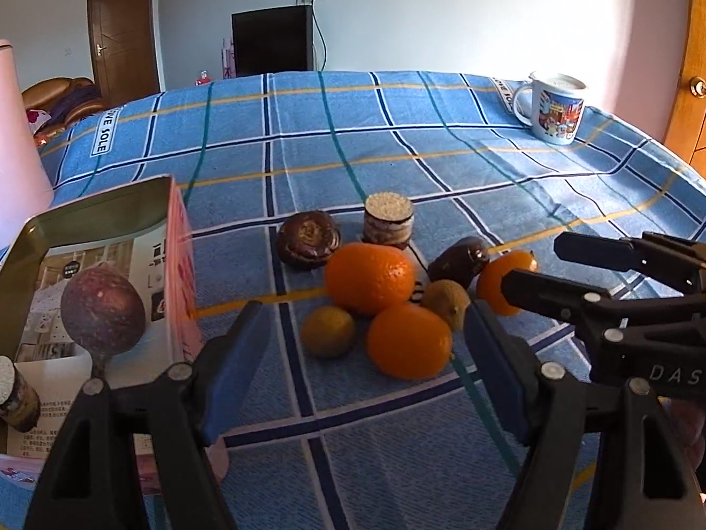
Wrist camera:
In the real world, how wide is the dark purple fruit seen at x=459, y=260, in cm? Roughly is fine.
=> Close to 2 centimetres.
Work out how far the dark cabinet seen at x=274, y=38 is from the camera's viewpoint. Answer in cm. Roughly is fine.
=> Maybe 155 centimetres.
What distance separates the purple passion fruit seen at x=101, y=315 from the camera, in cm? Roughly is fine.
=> Depth: 12 centimetres.
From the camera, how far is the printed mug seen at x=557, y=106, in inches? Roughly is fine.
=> Looks like 15 inches.
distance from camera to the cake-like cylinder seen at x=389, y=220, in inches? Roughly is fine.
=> Estimated at 8 inches.
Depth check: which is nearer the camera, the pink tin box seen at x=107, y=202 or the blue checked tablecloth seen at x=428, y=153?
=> The pink tin box is nearer the lens.
